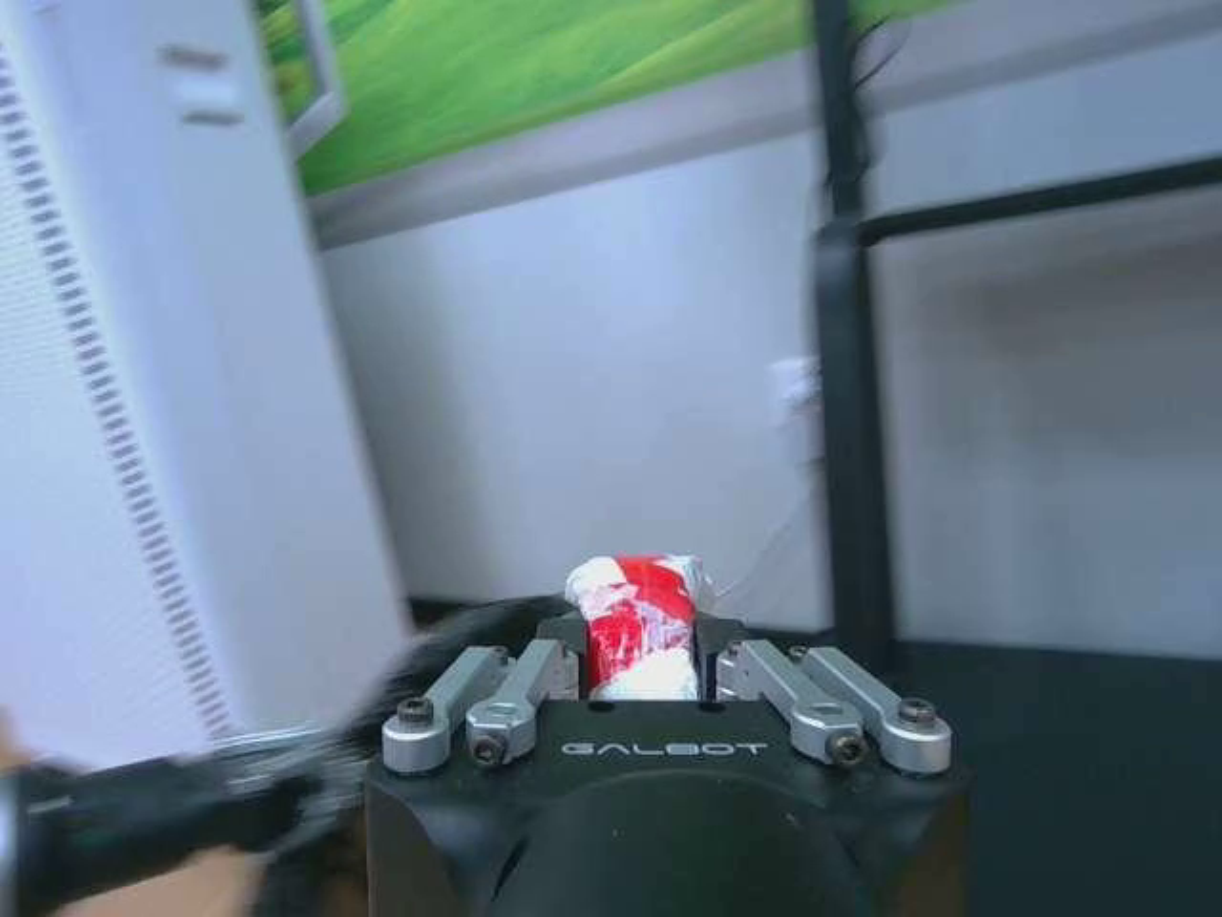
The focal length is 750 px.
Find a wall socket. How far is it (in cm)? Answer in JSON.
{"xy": [795, 377], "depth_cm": 83.6}
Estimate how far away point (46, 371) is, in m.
0.672
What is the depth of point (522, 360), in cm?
99.3
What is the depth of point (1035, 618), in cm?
78.5
